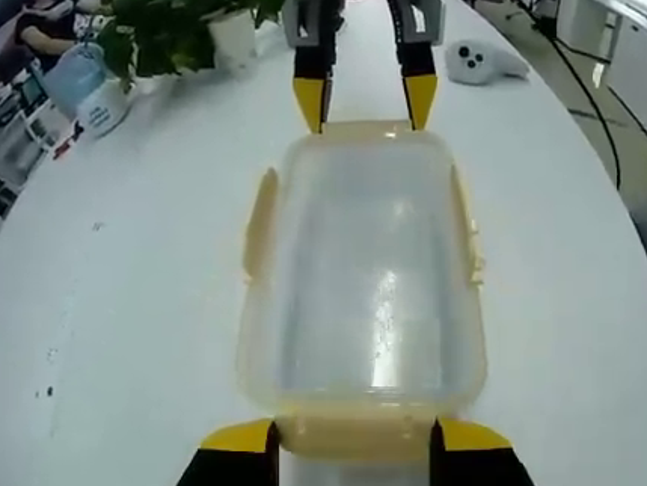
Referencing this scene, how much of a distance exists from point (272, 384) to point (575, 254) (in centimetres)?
24.9

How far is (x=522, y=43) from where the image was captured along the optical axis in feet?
6.918

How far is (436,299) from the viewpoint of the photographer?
0.196 meters

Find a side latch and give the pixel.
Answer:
(260, 222)

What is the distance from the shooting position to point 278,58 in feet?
1.676

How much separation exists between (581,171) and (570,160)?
18 mm

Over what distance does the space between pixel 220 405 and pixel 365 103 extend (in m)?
0.347

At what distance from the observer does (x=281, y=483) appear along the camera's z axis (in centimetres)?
15.4

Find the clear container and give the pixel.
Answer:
(361, 278)

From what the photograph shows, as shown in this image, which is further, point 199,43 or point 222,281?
point 199,43

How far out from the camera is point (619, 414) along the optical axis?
121mm

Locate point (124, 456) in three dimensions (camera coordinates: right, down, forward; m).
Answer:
(-0.169, 0.161, 0.175)

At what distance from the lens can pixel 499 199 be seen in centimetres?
24.2

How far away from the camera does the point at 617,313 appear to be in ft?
0.529

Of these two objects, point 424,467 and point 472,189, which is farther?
point 472,189

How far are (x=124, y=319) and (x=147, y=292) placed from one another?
0.035 meters

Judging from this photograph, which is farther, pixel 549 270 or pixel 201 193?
pixel 201 193

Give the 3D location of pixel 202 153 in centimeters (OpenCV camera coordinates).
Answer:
(-15.1, -11.2, 36.6)

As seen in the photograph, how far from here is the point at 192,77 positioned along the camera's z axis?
561mm
